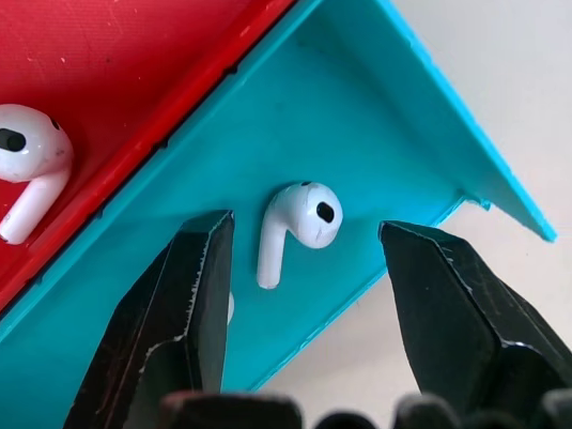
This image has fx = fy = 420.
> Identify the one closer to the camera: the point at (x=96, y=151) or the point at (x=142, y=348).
The point at (x=142, y=348)
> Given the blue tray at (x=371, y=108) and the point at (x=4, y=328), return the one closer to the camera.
The point at (x=4, y=328)
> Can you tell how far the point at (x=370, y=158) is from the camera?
0.111 m
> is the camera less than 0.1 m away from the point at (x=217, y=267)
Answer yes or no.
Yes
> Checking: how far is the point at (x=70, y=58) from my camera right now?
0.092 m
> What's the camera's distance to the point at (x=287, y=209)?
0.101 m
